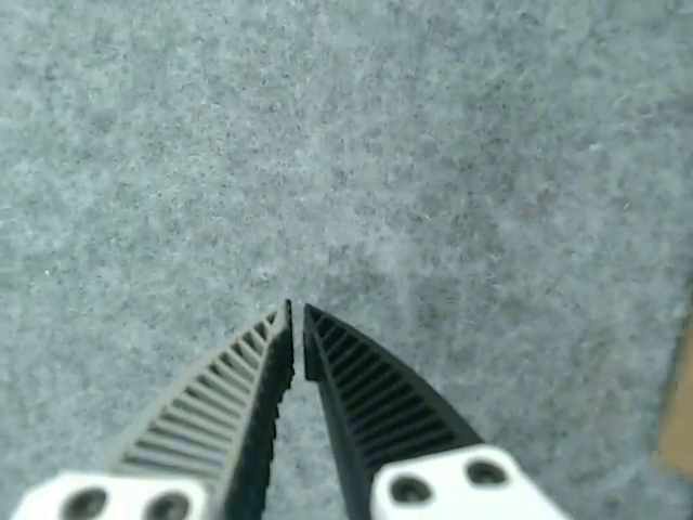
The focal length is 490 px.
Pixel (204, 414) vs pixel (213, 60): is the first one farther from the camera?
no
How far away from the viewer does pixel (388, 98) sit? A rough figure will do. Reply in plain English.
From the viewpoint of this photo, pixel (388, 98) is 16 centimetres away.
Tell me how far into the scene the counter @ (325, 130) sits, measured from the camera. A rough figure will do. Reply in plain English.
The photo places the counter @ (325, 130) at a depth of 16 centimetres.
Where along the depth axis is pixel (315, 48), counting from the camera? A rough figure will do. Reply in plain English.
The photo places pixel (315, 48) at a depth of 17 centimetres.
